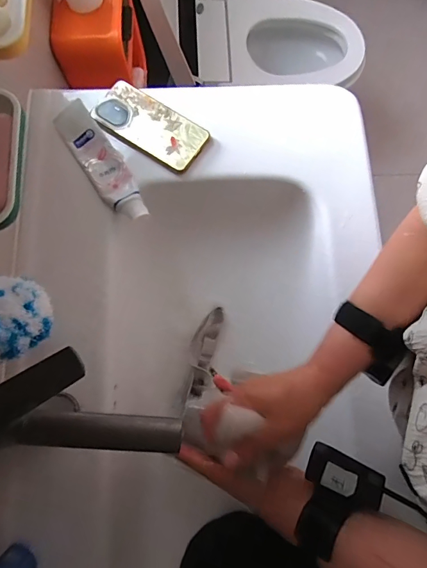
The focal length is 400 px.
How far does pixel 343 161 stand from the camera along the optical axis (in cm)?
55.2

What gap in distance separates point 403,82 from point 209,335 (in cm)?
152.6

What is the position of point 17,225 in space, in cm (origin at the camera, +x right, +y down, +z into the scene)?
(-25.5, -7.8, 53.4)

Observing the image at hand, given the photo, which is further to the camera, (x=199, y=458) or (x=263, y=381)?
(x=199, y=458)

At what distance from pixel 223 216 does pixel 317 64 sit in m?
0.963

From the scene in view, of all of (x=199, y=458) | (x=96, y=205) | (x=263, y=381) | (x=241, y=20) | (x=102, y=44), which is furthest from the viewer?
(x=241, y=20)

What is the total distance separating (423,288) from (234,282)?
1.012 ft

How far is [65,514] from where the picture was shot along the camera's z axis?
19.02 inches

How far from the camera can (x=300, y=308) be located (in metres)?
0.587

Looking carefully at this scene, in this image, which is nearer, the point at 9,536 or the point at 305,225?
the point at 9,536

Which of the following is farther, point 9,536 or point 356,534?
point 9,536

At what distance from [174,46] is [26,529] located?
929 mm

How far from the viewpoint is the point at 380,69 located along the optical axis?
1543mm

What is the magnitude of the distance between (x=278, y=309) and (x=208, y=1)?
0.999m

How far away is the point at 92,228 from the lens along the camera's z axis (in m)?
0.556

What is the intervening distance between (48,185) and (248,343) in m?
0.359

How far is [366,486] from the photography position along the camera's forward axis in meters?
0.358

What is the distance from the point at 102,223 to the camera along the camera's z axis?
557 mm

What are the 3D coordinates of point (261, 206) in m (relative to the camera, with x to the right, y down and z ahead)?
(0.069, -0.111, 0.556)

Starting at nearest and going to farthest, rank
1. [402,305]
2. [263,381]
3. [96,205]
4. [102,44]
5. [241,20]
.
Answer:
[402,305], [263,381], [96,205], [102,44], [241,20]

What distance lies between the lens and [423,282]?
1.058ft

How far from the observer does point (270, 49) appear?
48.20 inches

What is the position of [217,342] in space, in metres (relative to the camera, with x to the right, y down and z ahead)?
(0.007, 0.088, 0.603)
